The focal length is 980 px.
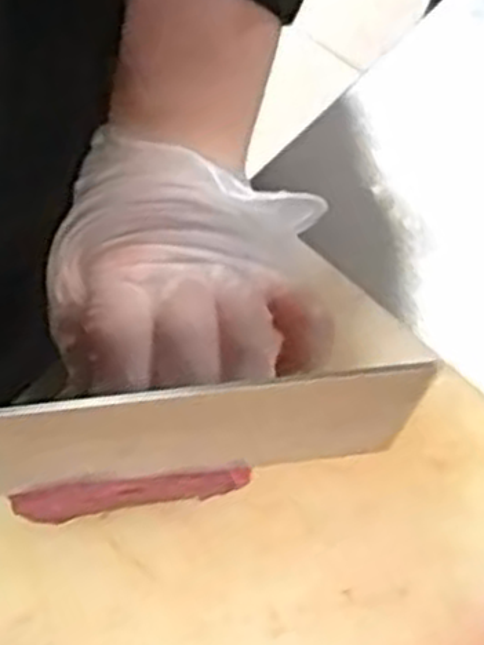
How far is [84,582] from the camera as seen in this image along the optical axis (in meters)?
0.33

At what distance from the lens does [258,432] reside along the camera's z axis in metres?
0.29

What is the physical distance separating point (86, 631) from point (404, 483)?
118mm

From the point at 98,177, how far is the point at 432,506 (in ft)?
0.54

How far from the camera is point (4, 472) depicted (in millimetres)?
298

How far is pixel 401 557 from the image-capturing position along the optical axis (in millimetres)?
327

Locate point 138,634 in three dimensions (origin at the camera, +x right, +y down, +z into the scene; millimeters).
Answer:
(-34, 103, 319)

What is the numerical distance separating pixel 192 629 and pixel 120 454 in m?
0.07

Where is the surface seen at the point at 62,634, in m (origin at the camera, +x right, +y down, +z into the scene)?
(-0.059, 0.103, 0.318)

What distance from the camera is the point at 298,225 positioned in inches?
14.33

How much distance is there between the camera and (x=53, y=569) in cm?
32.6

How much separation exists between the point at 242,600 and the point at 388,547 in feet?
0.17

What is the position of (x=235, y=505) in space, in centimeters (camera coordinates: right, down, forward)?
(-0.3, 6.3, 33.5)

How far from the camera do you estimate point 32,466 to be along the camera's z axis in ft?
0.97

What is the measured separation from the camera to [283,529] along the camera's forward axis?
1.089ft

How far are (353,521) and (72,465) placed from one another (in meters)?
0.10

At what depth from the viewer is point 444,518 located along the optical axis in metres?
0.33

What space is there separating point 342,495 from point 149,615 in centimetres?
7.6
